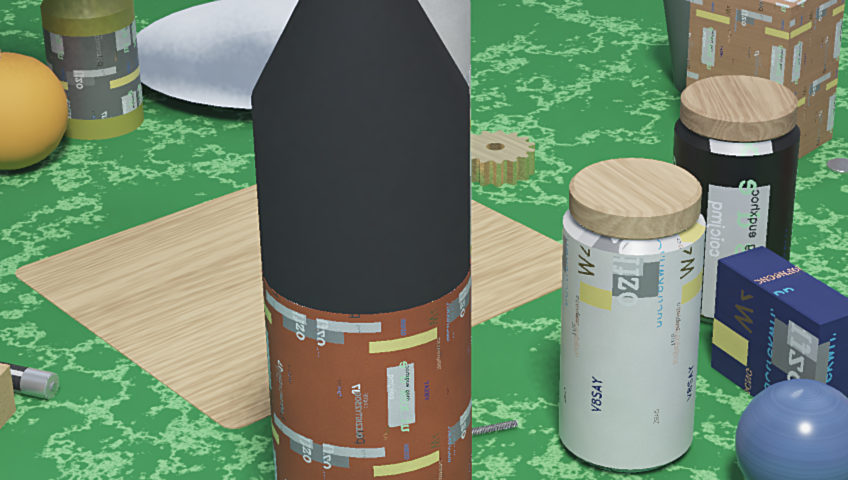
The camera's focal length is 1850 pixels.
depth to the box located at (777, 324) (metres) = 0.935
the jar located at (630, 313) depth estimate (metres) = 0.863
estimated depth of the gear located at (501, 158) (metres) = 1.200
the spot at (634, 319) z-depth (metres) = 0.864
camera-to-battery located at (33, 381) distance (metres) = 0.973
